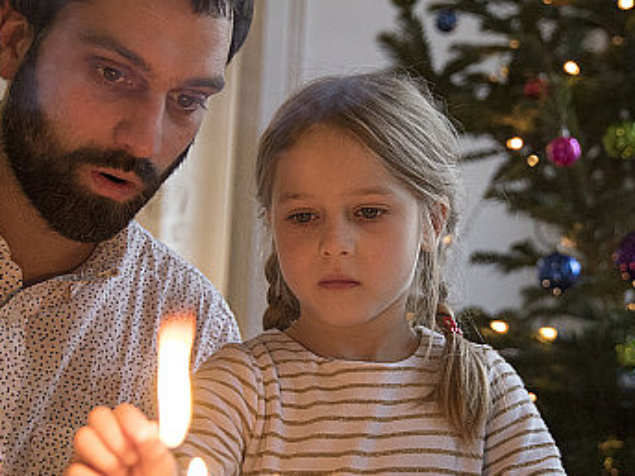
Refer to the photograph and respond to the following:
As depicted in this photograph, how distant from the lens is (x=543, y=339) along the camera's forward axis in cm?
184

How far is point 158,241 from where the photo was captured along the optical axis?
1.31 metres

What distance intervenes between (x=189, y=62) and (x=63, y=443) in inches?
14.1

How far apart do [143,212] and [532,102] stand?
0.80m

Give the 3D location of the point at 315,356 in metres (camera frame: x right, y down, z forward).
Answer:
(0.00, 0.11, 1.21)

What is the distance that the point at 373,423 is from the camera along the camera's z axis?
45.7 inches

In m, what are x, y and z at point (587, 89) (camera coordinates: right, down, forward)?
(0.41, -0.22, 1.89)

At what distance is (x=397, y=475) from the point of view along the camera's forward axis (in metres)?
1.14

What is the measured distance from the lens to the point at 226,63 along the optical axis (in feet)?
3.98

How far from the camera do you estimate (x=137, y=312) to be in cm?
123

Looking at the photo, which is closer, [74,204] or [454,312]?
[74,204]

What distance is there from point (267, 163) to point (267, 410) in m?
0.26

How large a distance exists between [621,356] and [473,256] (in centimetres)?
36

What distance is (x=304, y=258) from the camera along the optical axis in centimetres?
116

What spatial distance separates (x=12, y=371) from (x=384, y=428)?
13.3 inches

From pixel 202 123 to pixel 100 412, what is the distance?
629 millimetres

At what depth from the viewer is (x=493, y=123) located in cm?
192

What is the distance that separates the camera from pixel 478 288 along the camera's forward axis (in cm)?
251

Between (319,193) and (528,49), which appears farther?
(528,49)

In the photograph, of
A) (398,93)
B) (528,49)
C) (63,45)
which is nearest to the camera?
(63,45)

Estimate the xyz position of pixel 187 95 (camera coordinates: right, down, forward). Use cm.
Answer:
(-12, -13, 115)

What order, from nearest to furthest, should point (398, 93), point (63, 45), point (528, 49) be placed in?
point (63, 45), point (398, 93), point (528, 49)

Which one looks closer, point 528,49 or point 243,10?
point 243,10
